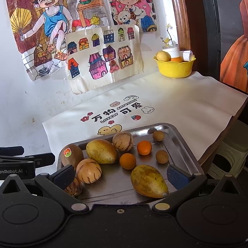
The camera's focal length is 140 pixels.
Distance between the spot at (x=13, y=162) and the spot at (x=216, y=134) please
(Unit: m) Around 0.429 m.
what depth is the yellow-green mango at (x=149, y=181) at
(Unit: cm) Around 21.6 cm.
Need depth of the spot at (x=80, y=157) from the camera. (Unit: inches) Around 11.6 in.
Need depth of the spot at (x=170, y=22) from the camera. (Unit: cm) Around 60.8 cm.
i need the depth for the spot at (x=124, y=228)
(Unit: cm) Around 4.3 cm.
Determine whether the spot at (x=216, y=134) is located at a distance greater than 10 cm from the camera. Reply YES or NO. YES.
